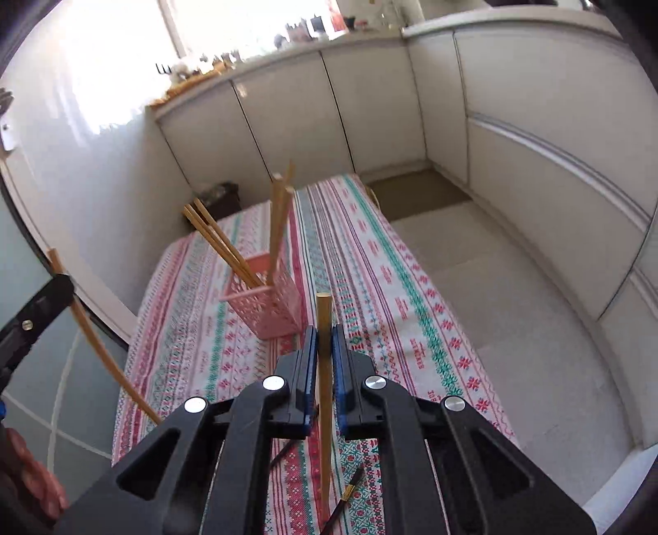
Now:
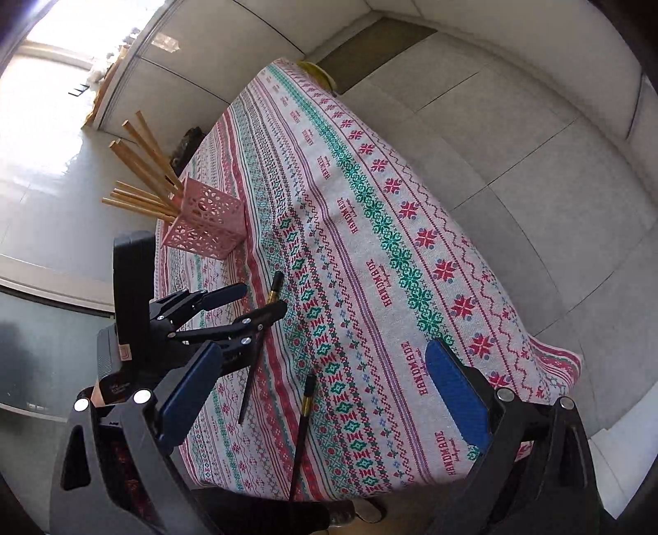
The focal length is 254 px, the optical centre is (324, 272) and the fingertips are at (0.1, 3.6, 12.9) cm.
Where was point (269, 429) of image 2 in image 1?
[287, 510]
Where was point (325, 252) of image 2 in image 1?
[392, 376]
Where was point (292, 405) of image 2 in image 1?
[328, 491]
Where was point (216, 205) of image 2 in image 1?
[289, 293]
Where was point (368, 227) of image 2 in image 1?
[432, 367]
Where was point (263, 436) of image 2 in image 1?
[274, 516]
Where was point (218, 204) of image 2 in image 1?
[290, 292]
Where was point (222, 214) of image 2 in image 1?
[292, 303]
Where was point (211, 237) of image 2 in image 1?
[271, 317]
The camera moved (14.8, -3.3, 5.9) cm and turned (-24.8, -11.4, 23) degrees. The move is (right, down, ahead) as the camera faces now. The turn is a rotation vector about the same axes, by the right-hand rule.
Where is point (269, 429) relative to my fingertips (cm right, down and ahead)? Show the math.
In image 1: (287, 510)
Lens distortion: too large to triangulate
Depth ~ 23.8 cm
Right of the camera ~ -6.1 cm
Down from the camera ~ 17.4 cm
From the fingertips = (right, down, depth) - fingertips = (-6.1, 17.4, 23.8) - (0.1, 3.6, 12.9) = (-6.2, 13.8, 10.9) cm
If I closed now, would that point be between the fingertips? no
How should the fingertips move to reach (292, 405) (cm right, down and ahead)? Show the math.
In image 1: (328, 491)
Lens distortion: too large to triangulate
Depth ~ 22.5 cm
Right of the camera ~ -3.2 cm
Down from the camera ~ 13.2 cm
From the fingertips = (right, down, depth) - fingertips = (-3.2, 13.2, 22.5) - (0.1, 3.6, 12.9) = (-3.3, 9.6, 9.6) cm
If I closed now, would that point be between the fingertips? no
